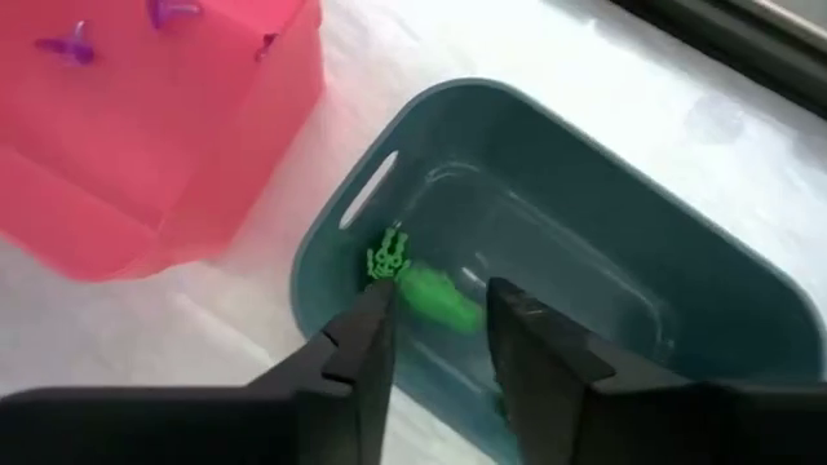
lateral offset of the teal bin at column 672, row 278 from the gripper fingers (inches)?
right by 3in
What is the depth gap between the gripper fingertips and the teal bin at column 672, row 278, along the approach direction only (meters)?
0.05m
